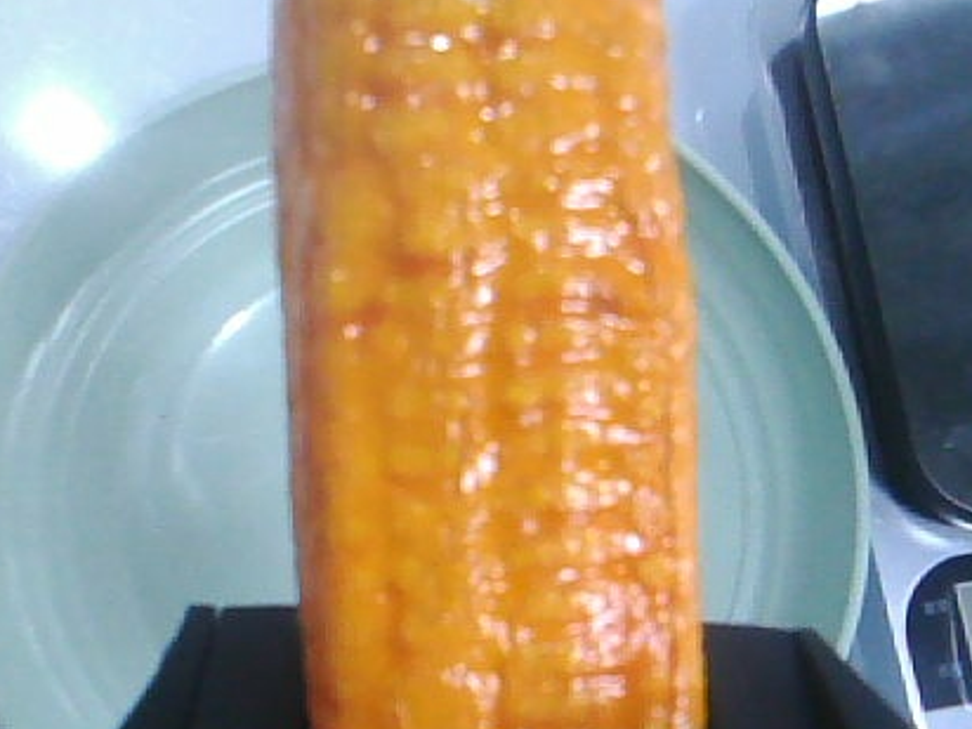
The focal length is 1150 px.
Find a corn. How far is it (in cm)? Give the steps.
Position in the image: (494, 541)
Opposite edges: (297, 496), (697, 474)
Span in pixels = √((697 - 297)² + (496 - 474)²) = 401 px
Actual span ≈ 3.2 cm
Depth = focal length × actual span / span in pixels = 1150 × 3.2 / 401 = 9.2 cm
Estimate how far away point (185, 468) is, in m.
0.26
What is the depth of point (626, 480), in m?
0.09
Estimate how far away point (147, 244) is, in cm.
26.3
